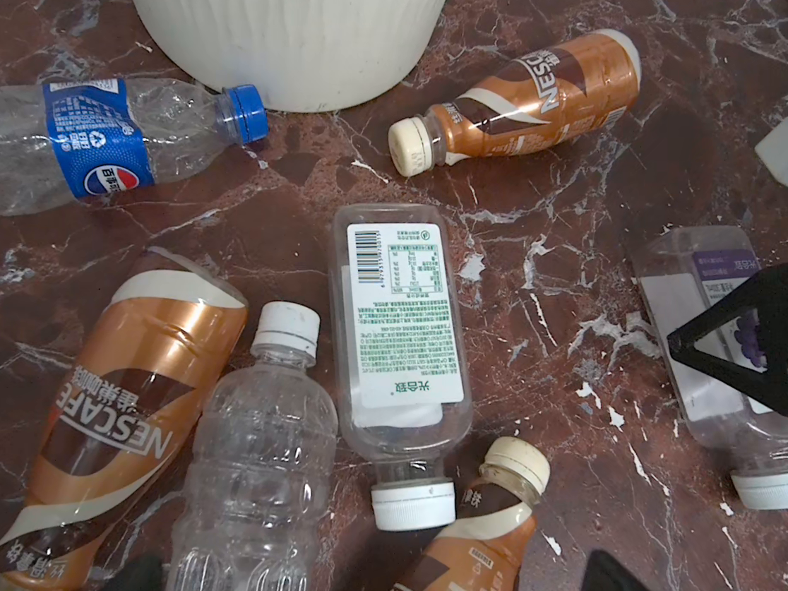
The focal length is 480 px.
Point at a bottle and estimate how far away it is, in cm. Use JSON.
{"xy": [51, 143], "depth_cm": 23.1}
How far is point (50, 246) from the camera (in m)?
0.266
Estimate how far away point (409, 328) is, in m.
0.246
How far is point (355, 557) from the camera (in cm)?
24.5
